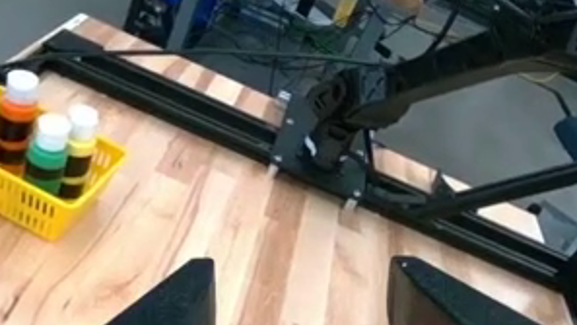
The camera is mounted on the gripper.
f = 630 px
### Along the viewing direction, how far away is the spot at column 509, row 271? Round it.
83 centimetres

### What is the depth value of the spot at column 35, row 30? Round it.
262 centimetres

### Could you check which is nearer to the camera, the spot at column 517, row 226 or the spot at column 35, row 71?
The spot at column 35, row 71

